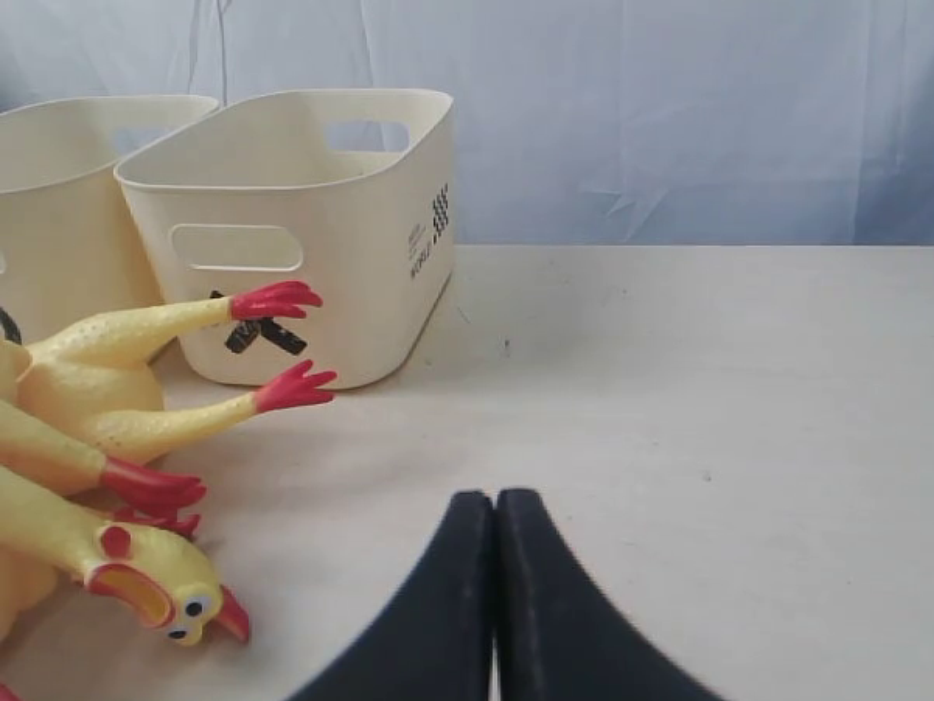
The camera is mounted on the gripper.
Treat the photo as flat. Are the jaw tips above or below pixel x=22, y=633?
The jaw tips appear above pixel x=22, y=633 in the photo.
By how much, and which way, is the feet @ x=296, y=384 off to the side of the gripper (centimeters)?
Estimate: 10.1 cm left.
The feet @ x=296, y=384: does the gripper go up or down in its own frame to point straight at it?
Move down.
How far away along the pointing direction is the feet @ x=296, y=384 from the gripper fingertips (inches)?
Around 10.6 in forward.
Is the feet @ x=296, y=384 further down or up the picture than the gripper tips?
The feet @ x=296, y=384 is further up in the picture.
